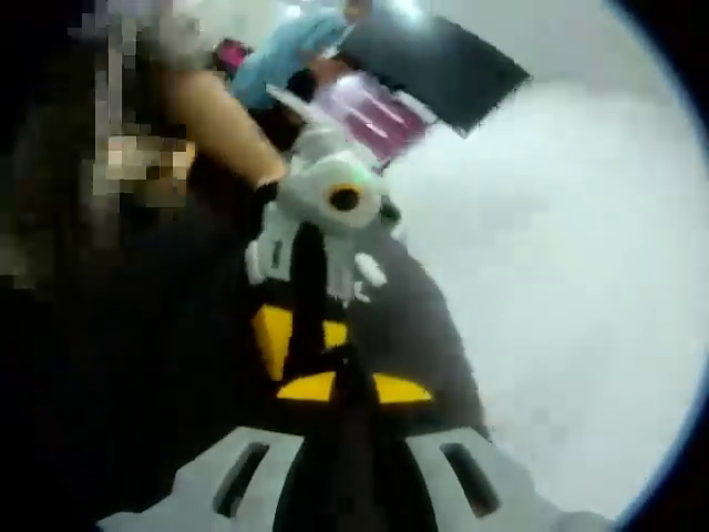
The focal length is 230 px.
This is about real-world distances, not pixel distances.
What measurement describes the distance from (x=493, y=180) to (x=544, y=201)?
1.197 ft

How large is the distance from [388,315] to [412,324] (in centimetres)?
7.8

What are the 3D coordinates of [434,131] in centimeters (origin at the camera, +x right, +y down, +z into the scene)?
(80.1, -139.8, 200.0)

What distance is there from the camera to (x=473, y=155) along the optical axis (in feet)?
3.995

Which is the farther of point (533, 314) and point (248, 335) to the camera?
point (533, 314)

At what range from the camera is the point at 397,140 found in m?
0.675

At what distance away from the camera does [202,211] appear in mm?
183

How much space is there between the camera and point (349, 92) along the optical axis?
0.690 m

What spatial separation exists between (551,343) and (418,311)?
15.35 inches

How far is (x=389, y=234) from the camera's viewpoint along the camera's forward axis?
76.7 centimetres

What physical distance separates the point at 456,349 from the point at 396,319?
0.282 meters

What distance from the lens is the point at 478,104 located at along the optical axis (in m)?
0.492

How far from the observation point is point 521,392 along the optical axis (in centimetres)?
41.5

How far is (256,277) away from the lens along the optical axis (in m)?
0.146

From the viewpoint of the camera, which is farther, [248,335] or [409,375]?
[409,375]

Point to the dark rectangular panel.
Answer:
(432,67)

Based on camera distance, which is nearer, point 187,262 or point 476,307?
point 187,262

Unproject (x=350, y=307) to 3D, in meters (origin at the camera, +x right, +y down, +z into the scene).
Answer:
(-0.007, 0.047, 0.279)
